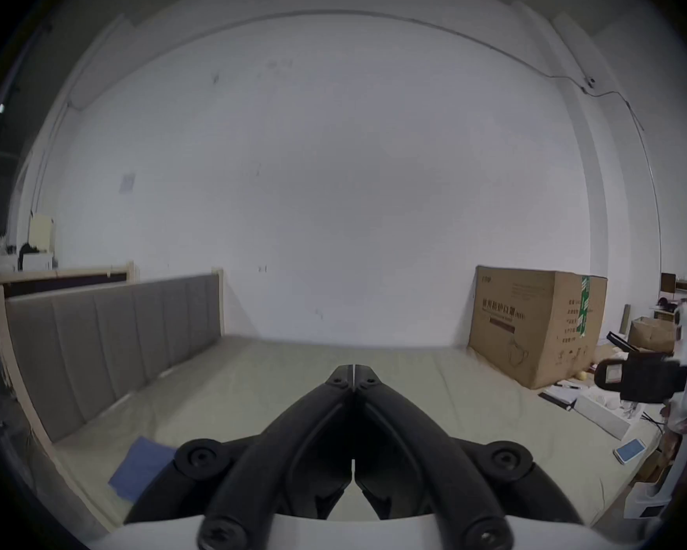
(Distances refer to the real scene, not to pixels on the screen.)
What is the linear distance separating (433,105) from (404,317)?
4.602 ft

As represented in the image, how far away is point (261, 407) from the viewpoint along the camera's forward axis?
0.589 meters

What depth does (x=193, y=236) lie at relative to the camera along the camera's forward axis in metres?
1.188

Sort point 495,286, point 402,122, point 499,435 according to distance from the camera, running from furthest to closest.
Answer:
1. point 402,122
2. point 495,286
3. point 499,435

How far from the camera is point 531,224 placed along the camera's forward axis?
1.169 meters

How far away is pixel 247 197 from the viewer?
117.5cm

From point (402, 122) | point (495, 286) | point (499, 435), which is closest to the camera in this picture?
point (499, 435)

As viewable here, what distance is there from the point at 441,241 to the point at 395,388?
843 mm

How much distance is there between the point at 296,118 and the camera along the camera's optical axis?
113.8 centimetres

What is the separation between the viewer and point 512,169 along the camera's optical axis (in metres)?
1.142

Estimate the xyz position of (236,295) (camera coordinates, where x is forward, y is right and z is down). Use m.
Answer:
(1.210, -0.629, 0.124)

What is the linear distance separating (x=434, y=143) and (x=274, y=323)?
1.446m

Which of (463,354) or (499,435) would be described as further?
(463,354)

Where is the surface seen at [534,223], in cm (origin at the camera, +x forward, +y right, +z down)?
(116.8, 135.4, -36.5)

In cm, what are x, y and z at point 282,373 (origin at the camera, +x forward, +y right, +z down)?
(82.8, -25.2, 40.1)

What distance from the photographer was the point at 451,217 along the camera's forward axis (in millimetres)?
1173

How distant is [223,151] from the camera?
1153 millimetres

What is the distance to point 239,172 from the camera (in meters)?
1.164

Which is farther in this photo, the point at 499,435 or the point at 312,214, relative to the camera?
the point at 312,214

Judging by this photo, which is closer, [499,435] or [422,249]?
[499,435]

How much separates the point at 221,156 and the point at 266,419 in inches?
56.34

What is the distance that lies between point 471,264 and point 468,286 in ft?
0.446

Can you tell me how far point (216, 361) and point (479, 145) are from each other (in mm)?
1953
